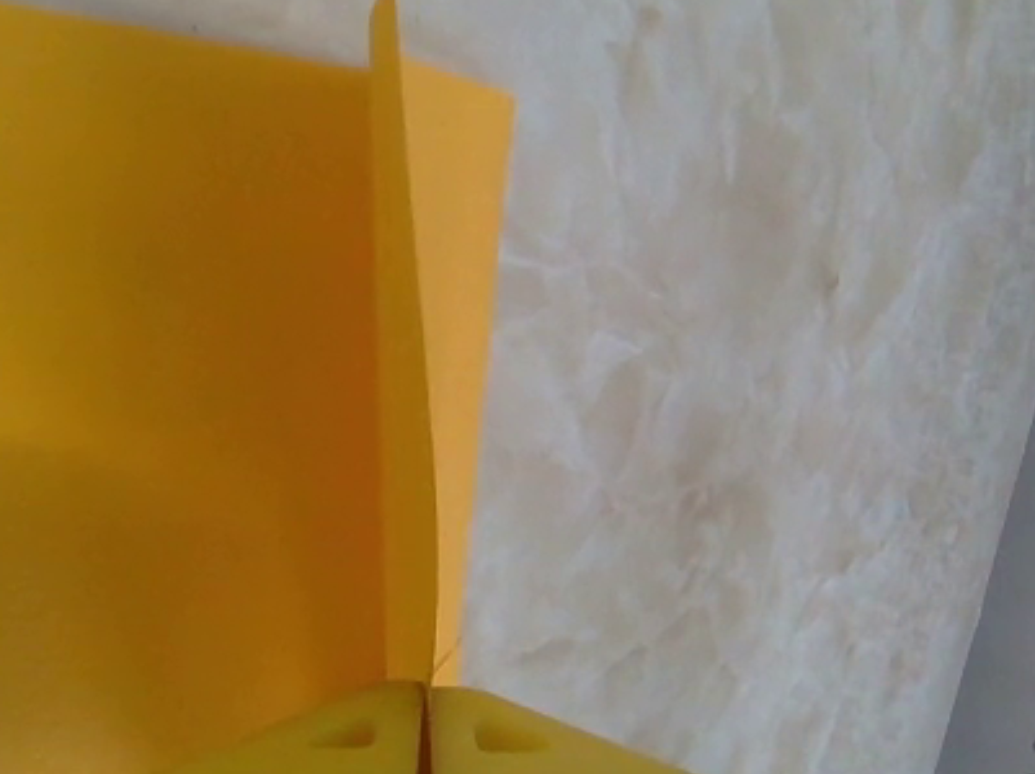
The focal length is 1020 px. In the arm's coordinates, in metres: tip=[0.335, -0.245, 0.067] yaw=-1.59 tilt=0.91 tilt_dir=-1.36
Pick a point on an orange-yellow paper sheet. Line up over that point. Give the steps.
Orange-yellow paper sheet: at (197, 264)
Going straight down, the gripper lands at: (119, 579)
Gap right in the picture ≈ 0.013 m
Gap up in the picture ≈ 0.036 m
Picture right, in the arm's axes = (cos(yaw), sin(yaw)) = (cos(-1.59), sin(-1.59)) = (-0.019, -1.000)
Picture up, in the arm's axes = (-sin(yaw), cos(yaw)) = (1.000, -0.019)
Move = gap right × picture right + gap up × picture up = 0.013 × (-0.019, -1.000) + 0.036 × (1.000, -0.019) = (0.036, -0.014) m
Goal = tip + move = (0.335, -0.245) + (0.036, -0.014) = (0.371, -0.259) m
Distance to move = √(0.036² + (-0.014)²) = 0.039 m
Lined up already (within 0.02 m)? 0.039 ≥ 0.02, so no
